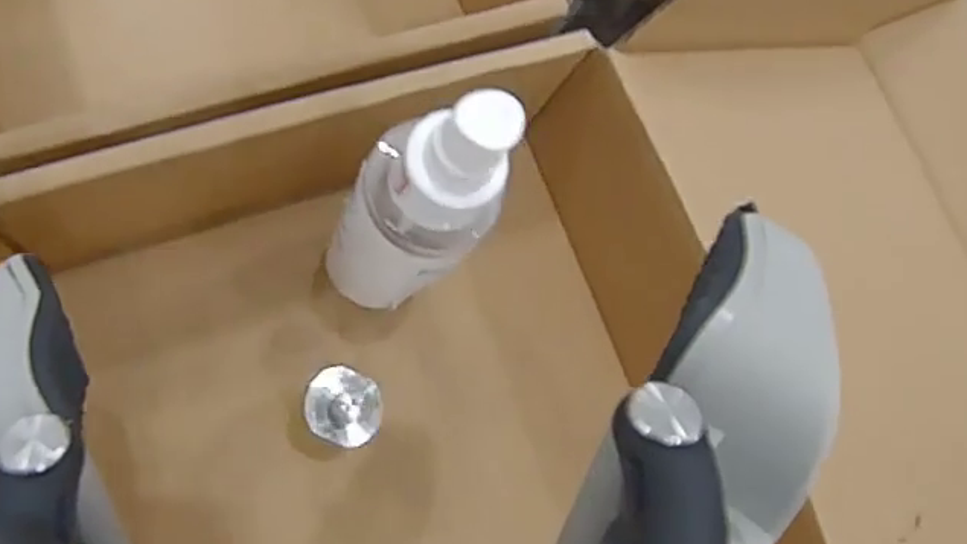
Q: the small hexagonal metal fitting @ (343, 406) how wide
(in centimeters) Answer in a sentence.
A: The small hexagonal metal fitting @ (343, 406) is approximately 3.0 centimetres in width.
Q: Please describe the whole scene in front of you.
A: I'm looking down into an open cardboard box that holds a clear and white bottle with a white cap and a small, shiny silver metal piece. My grey and black gripper fingers are visible on the left and right sides. More cardboard surrounds the box.
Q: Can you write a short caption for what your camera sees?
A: A white-capped bottle and a small shiny metal piece sit in an open cardboard box between two gripper fingers.
Q: For the upright white spray bottle @ (414, 204) and the small hexagonal metal fitting @ (343, 406), which is farther from the camera? Answer in a sentence.
A: From the camera's viewpoint, the farther of the upright white spray bottle @ (414, 204) and the small hexagonal metal fitting @ (343, 406) is the small hexagonal metal fitting.
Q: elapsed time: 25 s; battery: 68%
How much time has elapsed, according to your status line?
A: 25 seconds have elapsed.
